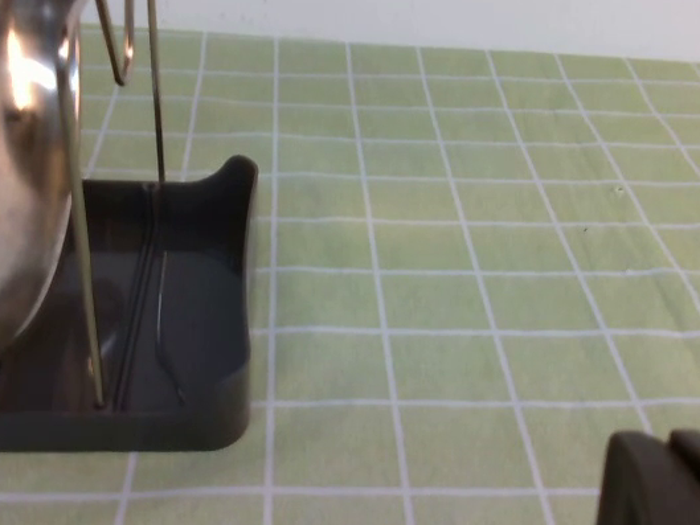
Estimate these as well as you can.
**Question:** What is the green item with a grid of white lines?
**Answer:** A checked cloth

**Question:** How much distance separates the camera from the spot at (394, 448)? Tell me briefly.
**Answer:** Close to 31.1 cm.

**Question:** Tell me how much more distant the spot at (151, 146) is than the spot at (638, 470). Tell me briefly.
**Answer:** 34.4 cm.

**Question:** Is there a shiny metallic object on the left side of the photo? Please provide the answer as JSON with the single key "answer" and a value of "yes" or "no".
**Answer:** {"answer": "yes"}

**Question:** Which object lies further away from the lens, the dark grey rack at (188, 336) or the spot at (647, 58)? Answer in a sentence.
**Answer:** The spot at (647, 58), it's more distant.

**Question:** depth from camera for the spot at (191, 42)
Tell me briefly.
**Answer:** Estimated at 54.0 cm.

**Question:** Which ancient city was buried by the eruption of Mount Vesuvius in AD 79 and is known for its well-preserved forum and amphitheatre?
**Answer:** The city was Pompeii.

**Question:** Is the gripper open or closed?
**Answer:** It cannot be determined, as only a small part of what may be the gripper is visible at the lower right.

